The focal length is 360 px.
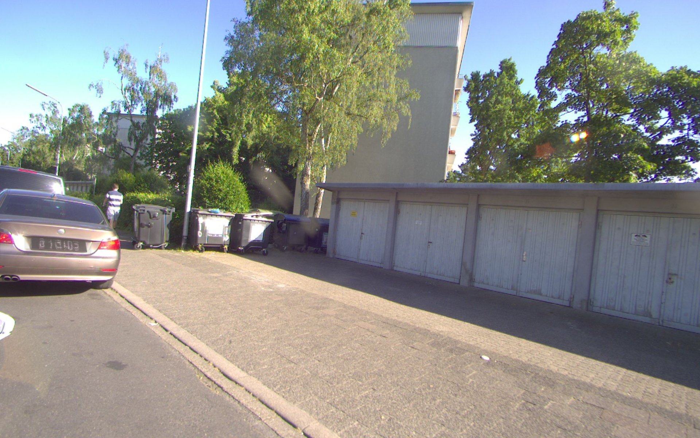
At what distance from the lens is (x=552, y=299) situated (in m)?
8.85

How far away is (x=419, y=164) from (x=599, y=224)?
17364mm

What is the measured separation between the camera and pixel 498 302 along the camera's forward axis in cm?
852

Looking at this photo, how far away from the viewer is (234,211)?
12390mm

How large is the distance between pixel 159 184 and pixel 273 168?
91.2 ft

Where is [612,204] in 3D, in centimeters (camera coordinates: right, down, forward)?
(584, -51, 806)

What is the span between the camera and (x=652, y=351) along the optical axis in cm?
570

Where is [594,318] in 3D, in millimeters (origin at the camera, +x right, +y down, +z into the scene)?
(5191, 1839, 7706)

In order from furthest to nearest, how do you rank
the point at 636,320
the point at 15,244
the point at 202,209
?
the point at 202,209, the point at 636,320, the point at 15,244

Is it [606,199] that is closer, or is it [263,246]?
[606,199]

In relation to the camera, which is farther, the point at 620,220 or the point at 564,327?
the point at 620,220

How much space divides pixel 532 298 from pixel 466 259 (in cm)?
192

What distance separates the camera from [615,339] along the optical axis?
6.16 meters

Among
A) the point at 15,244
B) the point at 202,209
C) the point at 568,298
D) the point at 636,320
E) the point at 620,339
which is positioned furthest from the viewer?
the point at 202,209

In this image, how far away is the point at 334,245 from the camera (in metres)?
14.1

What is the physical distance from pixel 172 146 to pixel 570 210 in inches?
2097

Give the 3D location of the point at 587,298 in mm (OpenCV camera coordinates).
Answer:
(5400, 1542, 8250)

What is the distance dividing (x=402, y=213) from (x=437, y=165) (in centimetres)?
1395

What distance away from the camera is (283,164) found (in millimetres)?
53757

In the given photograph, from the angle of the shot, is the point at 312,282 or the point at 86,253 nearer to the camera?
the point at 86,253

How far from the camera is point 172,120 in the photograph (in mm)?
53397

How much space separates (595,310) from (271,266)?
26.5 feet

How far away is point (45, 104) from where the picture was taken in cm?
5676
